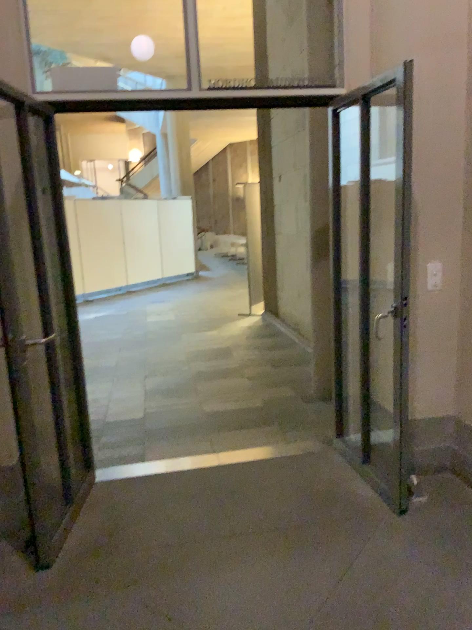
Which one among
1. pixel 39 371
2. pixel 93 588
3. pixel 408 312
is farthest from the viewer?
pixel 408 312

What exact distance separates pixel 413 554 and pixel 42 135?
9.00ft

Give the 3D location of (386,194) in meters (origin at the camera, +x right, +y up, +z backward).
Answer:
(0.81, 0.61, -2.81)

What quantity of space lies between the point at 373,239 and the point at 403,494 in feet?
4.45

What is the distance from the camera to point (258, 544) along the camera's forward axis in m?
2.47

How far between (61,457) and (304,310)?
273 centimetres

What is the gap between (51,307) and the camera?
294 centimetres

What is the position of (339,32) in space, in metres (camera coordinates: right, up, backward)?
(0.64, 1.69, -3.20)

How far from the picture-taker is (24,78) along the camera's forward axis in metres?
2.84

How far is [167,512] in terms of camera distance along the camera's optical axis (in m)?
2.77

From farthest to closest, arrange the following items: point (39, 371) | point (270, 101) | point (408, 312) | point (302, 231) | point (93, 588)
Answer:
point (302, 231)
point (270, 101)
point (408, 312)
point (39, 371)
point (93, 588)

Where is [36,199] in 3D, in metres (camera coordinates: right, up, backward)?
(-1.07, 0.59, -2.82)

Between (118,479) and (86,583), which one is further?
(118,479)

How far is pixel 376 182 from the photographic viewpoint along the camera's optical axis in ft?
9.28

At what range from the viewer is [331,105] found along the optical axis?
2.94m

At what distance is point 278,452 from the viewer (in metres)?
3.39

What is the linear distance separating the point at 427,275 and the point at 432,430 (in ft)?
2.92

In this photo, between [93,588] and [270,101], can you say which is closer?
[93,588]

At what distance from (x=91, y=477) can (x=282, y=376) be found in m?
2.22

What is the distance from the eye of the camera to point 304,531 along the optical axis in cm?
255

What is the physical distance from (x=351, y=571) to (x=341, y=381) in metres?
1.35

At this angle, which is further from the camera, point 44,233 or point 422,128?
point 44,233

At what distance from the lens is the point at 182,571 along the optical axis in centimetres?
231
